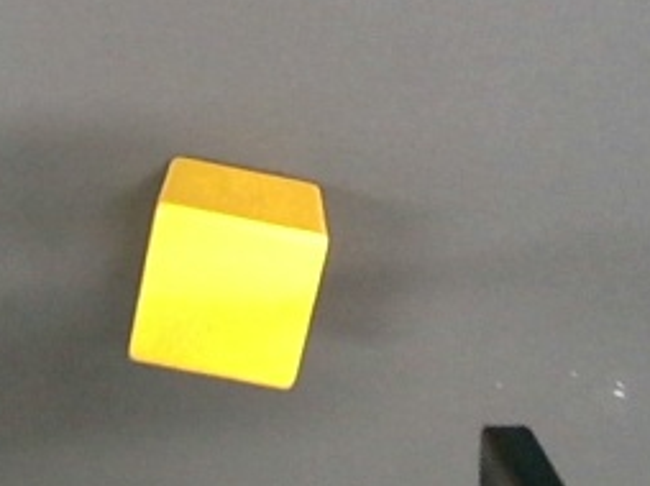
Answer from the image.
Not the length, the width: how wide is the yellow block? Roughly is fine.
~49 mm.
